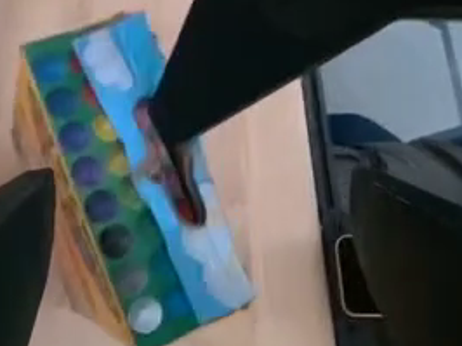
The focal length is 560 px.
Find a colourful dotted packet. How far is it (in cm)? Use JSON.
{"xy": [153, 270], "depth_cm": 11.4}
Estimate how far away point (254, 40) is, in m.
0.11
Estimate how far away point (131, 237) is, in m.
0.12
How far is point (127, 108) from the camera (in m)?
0.12
